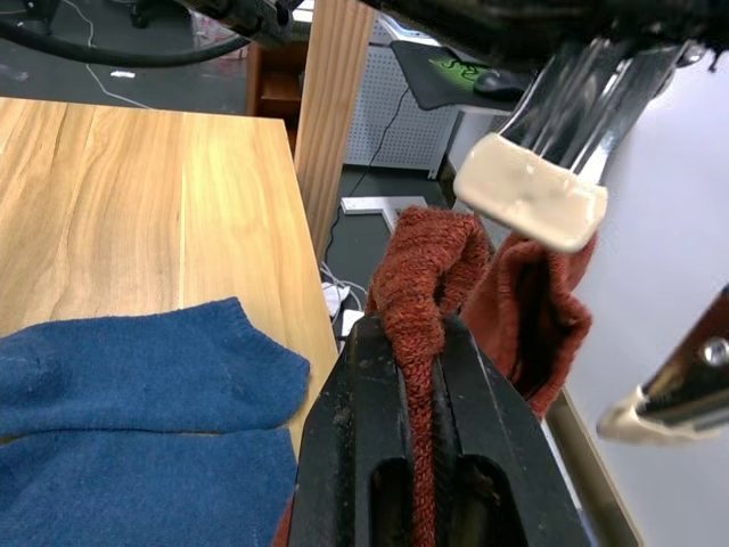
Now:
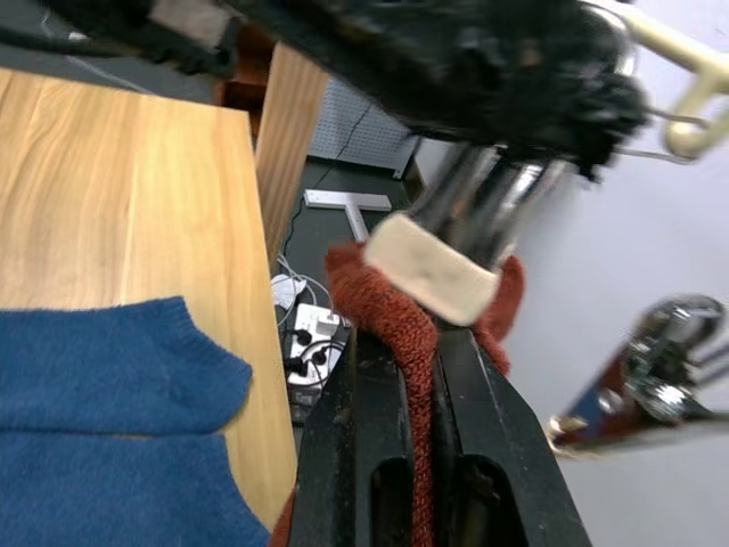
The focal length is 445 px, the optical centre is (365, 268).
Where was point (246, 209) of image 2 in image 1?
[291, 211]
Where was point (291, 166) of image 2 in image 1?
[330, 169]
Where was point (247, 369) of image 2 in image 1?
[305, 365]
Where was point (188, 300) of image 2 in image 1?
[242, 300]
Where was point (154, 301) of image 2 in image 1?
[210, 303]
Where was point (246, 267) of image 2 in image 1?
[295, 266]
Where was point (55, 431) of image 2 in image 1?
[129, 430]
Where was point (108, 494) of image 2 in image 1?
[183, 488]
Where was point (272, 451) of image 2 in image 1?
hidden
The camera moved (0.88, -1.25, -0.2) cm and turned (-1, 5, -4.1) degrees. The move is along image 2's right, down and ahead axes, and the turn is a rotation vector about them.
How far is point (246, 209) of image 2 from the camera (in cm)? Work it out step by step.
Same point in image 1: (291, 211)
Lens distortion: small
Corrected for the turn = (291, 211) rotated by (1, -5, 4.1) degrees = (255, 195)
Parallax in y = 195 − 209 = -14 px
Pixels from centre = 195 − 268 = -73 px
Depth = (focal length × move down − pixels from centre × move ahead) ÷ parallax = (445 × (-1.25) − (-73) × (-0.2)) ÷ (-14) = (-556.25 − 14.6) ÷ (-14) = -570.85 ÷ (-14) = 40.8 cm
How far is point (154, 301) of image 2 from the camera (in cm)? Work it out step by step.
Same point in image 1: (210, 303)
Lens distortion: small
Corrected for the turn = (210, 303) rotated by (1, -5, 4.1) degrees = (163, 283)
Parallax in y = 283 − 301 = -18 px
Pixels from centre = 283 − 268 = 15 px
Depth = (focal length × move down − pixels from centre × move ahead) ÷ parallax = (445 × (-1.25) − 15 × (-0.2)) ÷ (-18) = (-556.25 − (-3)) ÷ (-18) = -553.25 ÷ (-18) = 30.7 cm
